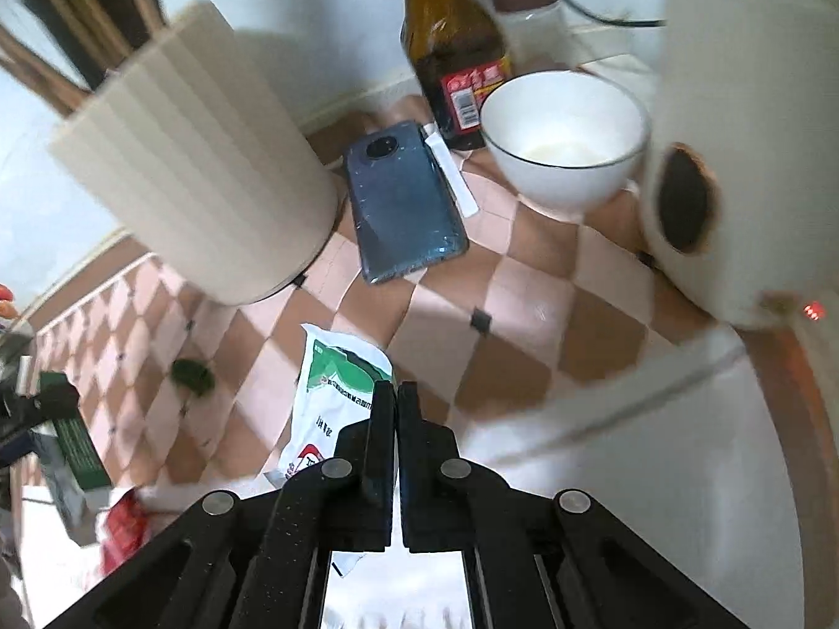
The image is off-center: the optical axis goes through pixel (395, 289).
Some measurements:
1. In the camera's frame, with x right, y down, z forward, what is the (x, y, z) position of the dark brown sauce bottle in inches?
(1.6, -7.2, 9.1)
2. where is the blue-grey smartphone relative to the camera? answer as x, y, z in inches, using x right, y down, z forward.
(0.2, -2.3, 11.2)
